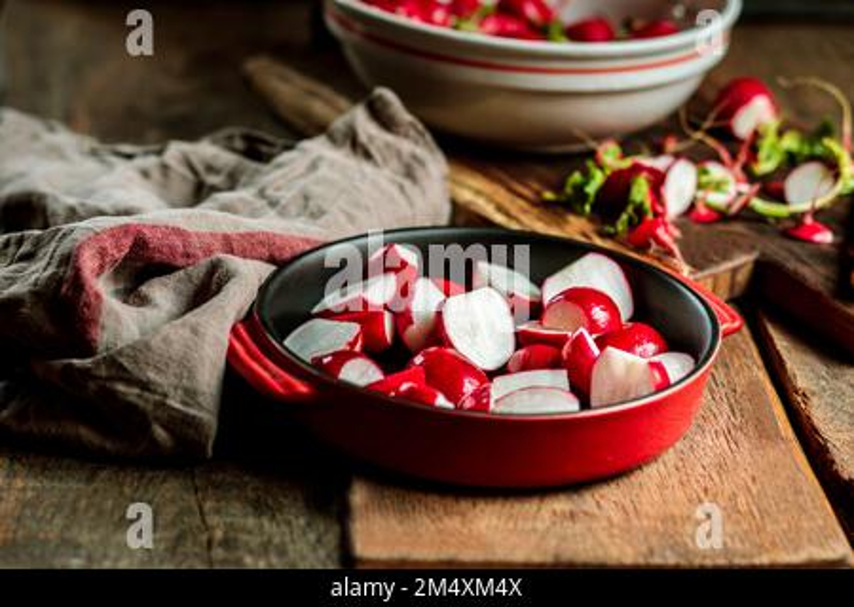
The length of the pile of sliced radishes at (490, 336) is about 150 millimetres.
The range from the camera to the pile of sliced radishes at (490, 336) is 776 millimetres.
